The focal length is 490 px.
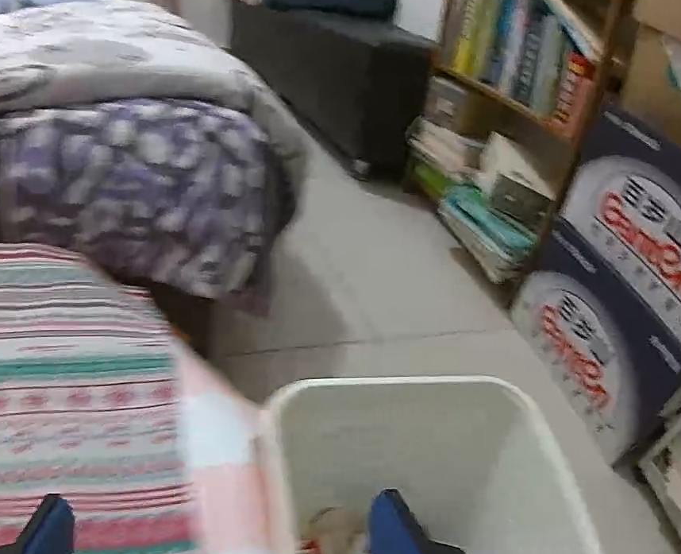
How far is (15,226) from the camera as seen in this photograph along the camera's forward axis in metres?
0.41

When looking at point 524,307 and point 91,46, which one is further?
point 524,307

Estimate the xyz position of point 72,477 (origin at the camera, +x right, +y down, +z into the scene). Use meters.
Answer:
(-0.147, 0.109, 0.226)

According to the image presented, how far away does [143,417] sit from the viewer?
0.27m

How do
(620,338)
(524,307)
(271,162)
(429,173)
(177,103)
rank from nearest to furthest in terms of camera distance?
(177,103) < (271,162) < (620,338) < (524,307) < (429,173)

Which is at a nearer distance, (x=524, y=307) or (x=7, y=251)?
(x=7, y=251)

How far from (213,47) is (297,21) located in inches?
33.62

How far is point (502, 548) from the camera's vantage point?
36.0cm

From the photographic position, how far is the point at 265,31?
1.71m

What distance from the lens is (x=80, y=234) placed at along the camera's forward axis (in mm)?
442

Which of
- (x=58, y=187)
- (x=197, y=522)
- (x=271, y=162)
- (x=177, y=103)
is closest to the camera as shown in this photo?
(x=197, y=522)

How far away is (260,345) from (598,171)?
24.85 inches

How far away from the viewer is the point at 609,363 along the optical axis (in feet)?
2.33

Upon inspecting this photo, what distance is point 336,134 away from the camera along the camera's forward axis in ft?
4.33

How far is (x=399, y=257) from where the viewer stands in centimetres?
102.5

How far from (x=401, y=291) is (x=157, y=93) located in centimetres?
57.7

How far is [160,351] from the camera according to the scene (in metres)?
0.32

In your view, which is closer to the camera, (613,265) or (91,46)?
(91,46)

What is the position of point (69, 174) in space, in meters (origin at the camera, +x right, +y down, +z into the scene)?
(-0.256, -0.112, 0.422)

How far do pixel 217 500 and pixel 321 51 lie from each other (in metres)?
1.32

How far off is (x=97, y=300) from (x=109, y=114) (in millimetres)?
220

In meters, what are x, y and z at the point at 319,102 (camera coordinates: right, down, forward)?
(-0.040, -0.516, 1.386)

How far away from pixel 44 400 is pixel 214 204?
26.1 cm
